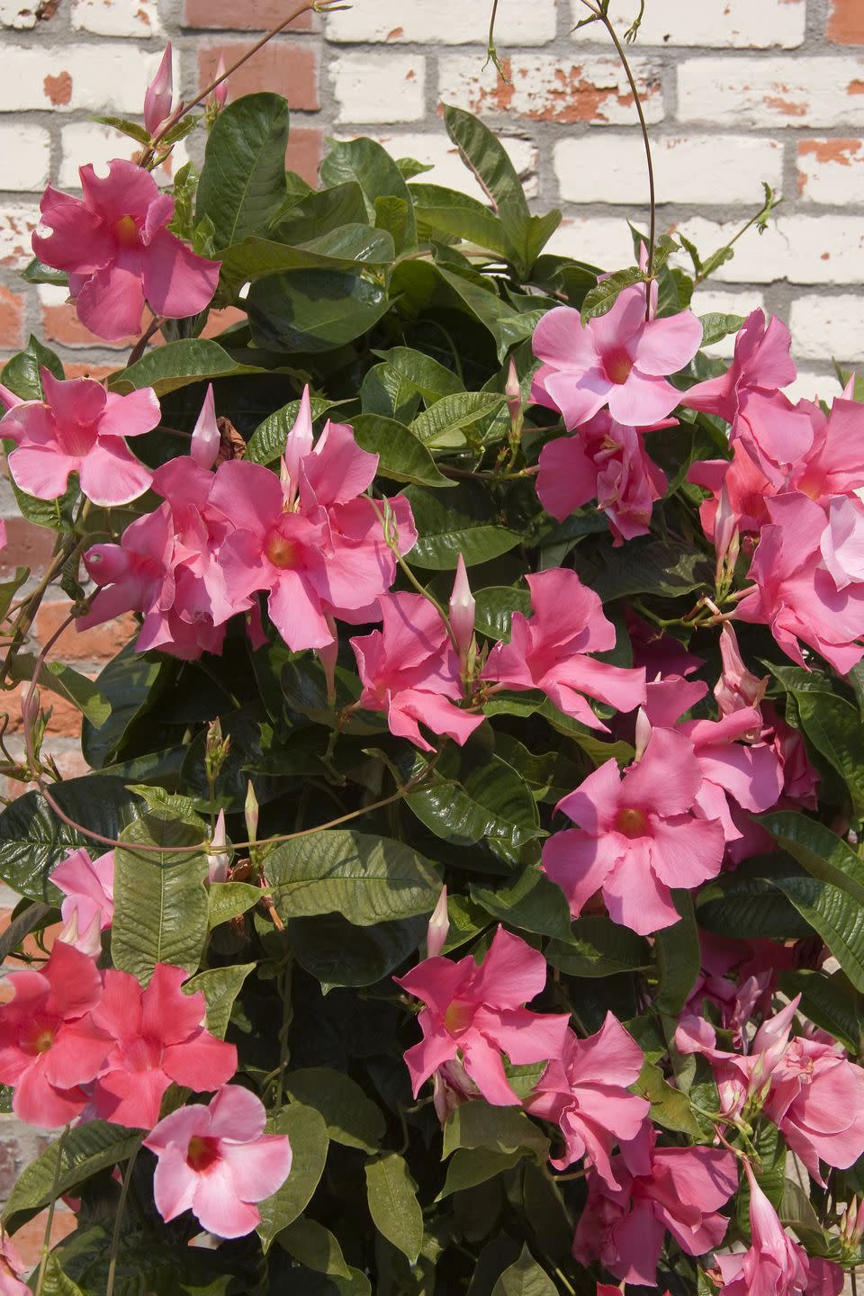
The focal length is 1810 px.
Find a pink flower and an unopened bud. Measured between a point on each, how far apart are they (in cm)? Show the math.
Pink flower: at (636, 836), depth ≈ 104.7 cm
Unopened bud: at (462, 610), depth ≈ 99.7 cm
Gap in the image plane ≈ 16.4 cm
Depth gap = 104.7 − 99.7 = 5.0 cm
Straight-line distance = √(gap in the image plane² + depth gap²) = √(16.4² + 5.0²) = 17.1 cm
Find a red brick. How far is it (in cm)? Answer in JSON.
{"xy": [265, 70], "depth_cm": 168.3}
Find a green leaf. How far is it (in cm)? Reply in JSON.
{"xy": [351, 877], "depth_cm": 102.2}
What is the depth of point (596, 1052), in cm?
104.1
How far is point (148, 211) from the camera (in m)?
1.034
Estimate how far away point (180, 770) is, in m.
1.099
